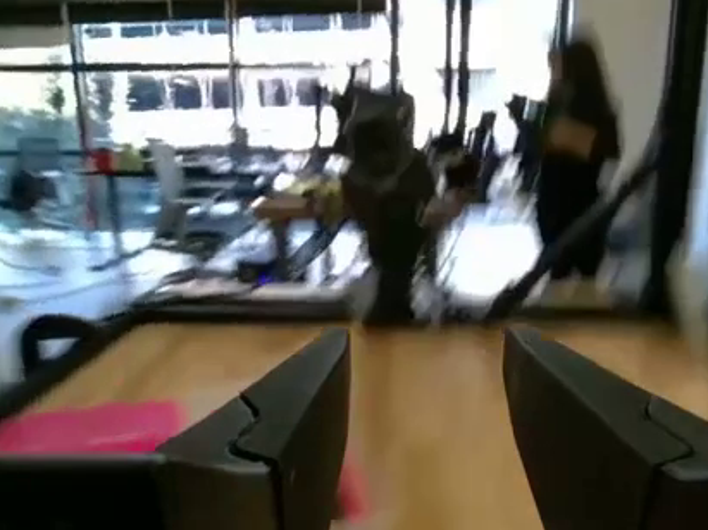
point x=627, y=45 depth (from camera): 361.5 cm
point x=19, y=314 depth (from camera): 347.6 cm
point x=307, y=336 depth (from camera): 73.5 cm
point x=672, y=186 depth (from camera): 70.7 cm
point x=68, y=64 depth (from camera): 442.7 cm
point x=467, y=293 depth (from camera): 82.3 cm
